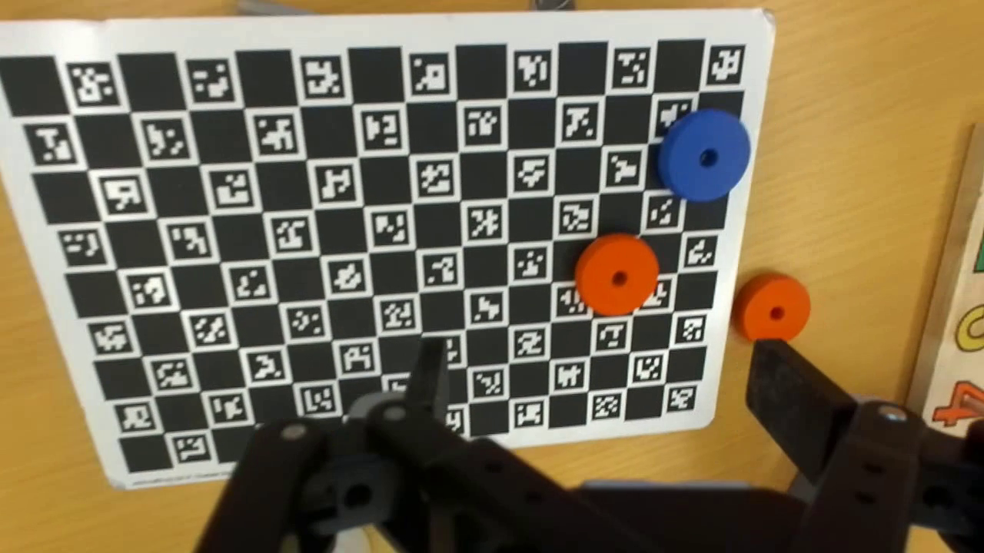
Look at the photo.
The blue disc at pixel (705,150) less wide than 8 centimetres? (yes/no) Yes
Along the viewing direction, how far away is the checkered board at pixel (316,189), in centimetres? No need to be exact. It's 23 centimetres away.
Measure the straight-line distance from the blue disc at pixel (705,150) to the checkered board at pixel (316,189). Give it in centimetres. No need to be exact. 16 centimetres or so.
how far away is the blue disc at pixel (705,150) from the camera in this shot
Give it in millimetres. 240 millimetres from the camera.
